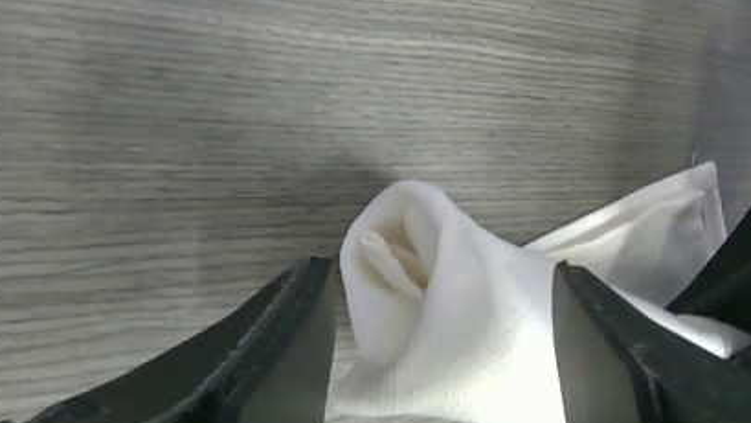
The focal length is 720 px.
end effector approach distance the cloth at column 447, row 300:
0.8 cm
